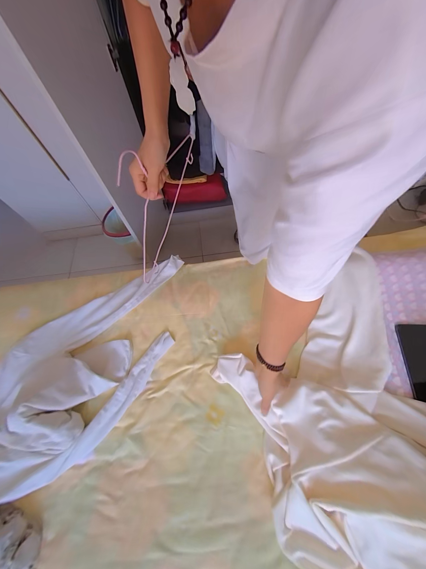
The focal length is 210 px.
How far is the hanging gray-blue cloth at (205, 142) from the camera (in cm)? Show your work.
Edges: (201, 100), (206, 174)
True size ≈ 36.7 cm
Apparent size = √((206 - 201)² + (174 - 100)²) = 74 px
Depth = focal length × true size / apparent size = 210 × 36.7 / 74 = 104.1 cm
